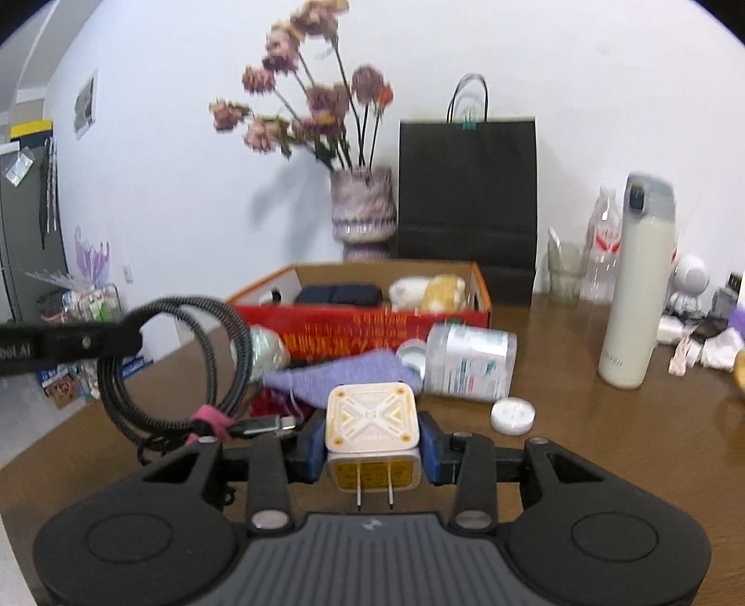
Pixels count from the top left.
If the image were cropped to keep only x < width / 2, would the white round lid be cut out? Yes
To keep a napkin apart from the white round lid, which side of the photo, right or left, should it be placed on? Left
